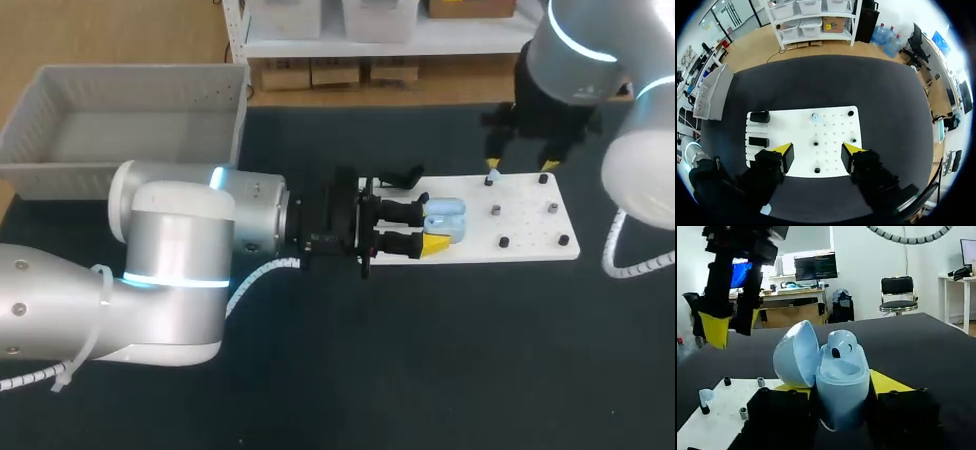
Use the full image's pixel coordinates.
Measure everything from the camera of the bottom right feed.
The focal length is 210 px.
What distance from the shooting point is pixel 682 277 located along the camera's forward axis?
214.0cm

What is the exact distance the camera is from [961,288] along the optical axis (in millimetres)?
2360

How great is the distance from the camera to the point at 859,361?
102 mm

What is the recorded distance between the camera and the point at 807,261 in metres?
2.464

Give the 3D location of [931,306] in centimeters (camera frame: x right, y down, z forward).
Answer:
(141.6, -37.9, 258.0)

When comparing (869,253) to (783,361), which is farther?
(869,253)

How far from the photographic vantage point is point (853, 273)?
2626mm

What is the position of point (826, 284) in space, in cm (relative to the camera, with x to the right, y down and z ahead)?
(-0.2, -68.7, 265.4)

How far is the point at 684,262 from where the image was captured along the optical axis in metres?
2.132

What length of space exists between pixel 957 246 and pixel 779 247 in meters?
2.505

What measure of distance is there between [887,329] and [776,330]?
1.104 feet

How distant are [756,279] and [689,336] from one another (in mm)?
2699

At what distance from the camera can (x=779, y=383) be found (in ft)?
1.039

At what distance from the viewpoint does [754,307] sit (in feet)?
0.722

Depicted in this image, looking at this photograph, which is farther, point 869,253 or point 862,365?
point 869,253

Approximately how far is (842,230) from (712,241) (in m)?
2.692

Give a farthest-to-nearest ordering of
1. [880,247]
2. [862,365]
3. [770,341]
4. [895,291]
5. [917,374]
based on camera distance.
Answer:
1. [880,247]
2. [895,291]
3. [770,341]
4. [917,374]
5. [862,365]
